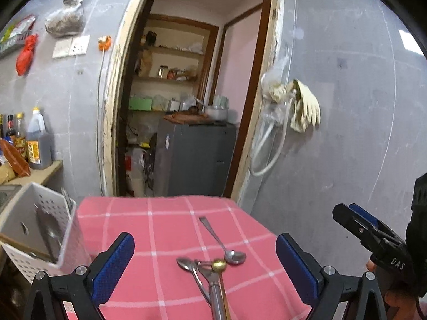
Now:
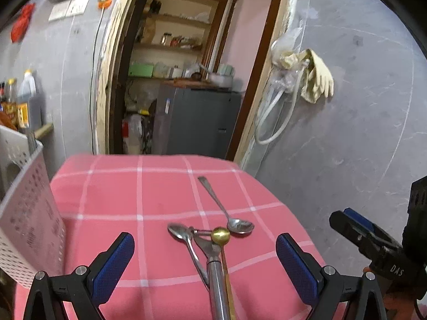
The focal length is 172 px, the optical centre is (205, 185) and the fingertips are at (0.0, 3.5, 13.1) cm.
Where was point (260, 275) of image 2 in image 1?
[251, 294]
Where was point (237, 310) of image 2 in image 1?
out of view
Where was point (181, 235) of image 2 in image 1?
[188, 266]
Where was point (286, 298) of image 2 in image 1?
[275, 310]
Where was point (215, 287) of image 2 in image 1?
[215, 303]
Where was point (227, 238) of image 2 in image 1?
[225, 267]
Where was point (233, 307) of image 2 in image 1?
[229, 318]
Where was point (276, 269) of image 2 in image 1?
[265, 288]
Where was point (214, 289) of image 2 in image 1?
[214, 305]
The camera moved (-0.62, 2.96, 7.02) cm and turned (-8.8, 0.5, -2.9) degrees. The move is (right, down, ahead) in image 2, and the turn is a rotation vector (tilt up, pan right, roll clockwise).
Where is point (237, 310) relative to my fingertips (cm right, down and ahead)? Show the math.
Same point in image 1: out of view, so can't triangulate
Estimated depth ~ 16.1 cm
Right of the camera ~ 3.9 cm
Down from the camera ~ 14.8 cm
Offset = (right, down, depth) - fingertips = (3.9, 14.8, 16.1) - (0.0, 3.5, 13.1) = (3.9, 11.3, 3.0) cm
Would closing now pinch that exact spot? no
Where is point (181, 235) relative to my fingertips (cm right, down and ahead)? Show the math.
Same point in image 1: (188, 266)
Lens distortion: small
Corrected for the turn = (188, 266) rotated by (8.8, -0.5, 2.9) degrees = (184, 235)
Parallax in x = 184 - 181 = 3 px, too small to triangulate
Estimated depth ~ 23.8 cm
Right of the camera ~ -3.3 cm
Down from the camera ~ 7.1 cm
Offset = (right, down, depth) - fingertips = (-3.3, 7.1, 23.8) - (0.0, 3.5, 13.1) = (-3.3, 3.6, 10.7) cm
Would closing now pinch that exact spot? no
